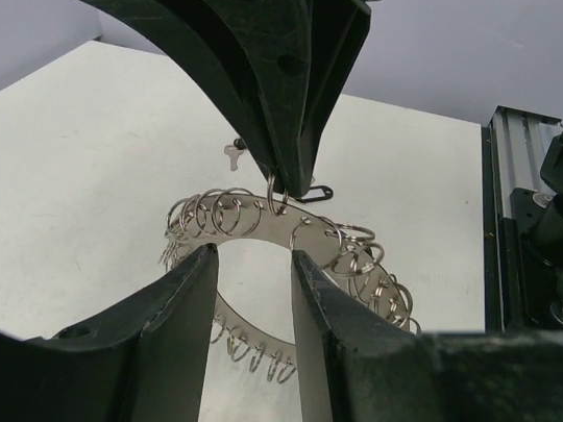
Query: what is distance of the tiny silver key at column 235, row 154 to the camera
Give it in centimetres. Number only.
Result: 52.8
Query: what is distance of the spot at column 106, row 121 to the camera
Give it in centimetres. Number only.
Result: 56.5
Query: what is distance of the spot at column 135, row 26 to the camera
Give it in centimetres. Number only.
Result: 10.8
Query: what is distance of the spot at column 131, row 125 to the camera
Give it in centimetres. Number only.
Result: 56.1
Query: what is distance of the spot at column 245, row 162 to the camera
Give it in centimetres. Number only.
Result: 52.0
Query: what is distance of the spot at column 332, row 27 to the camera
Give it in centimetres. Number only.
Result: 13.9
